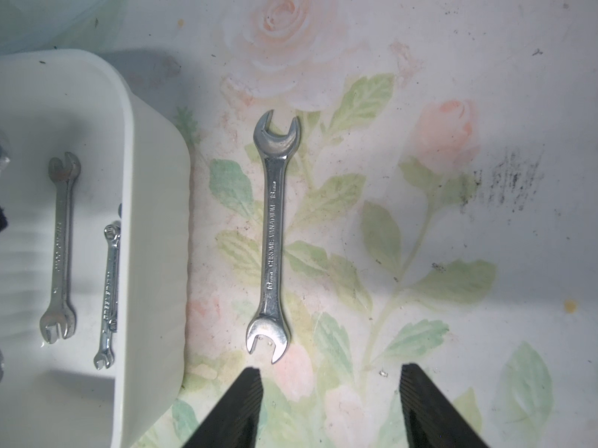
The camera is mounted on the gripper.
[INFO] the wrench @ (57, 319) left-right relation to gripper: left
[INFO] TCP to the wrench @ (57, 319) along tool axis: 9 centimetres
